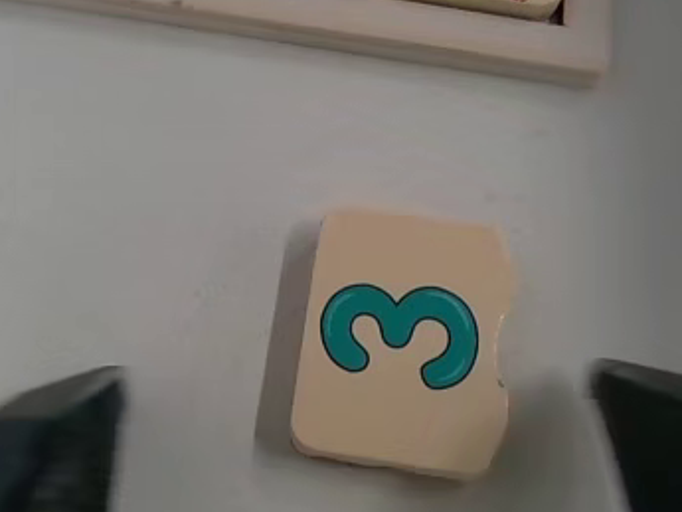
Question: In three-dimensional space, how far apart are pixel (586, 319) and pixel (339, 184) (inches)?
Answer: Straight line: 1.6 in.

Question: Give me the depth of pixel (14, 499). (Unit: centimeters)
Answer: Close to 6.4 cm.

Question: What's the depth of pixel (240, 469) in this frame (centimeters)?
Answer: The depth is 9.7 cm.

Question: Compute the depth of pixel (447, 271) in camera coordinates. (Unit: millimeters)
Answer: Depth: 107 mm.

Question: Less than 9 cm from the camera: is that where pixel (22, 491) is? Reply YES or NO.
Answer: YES

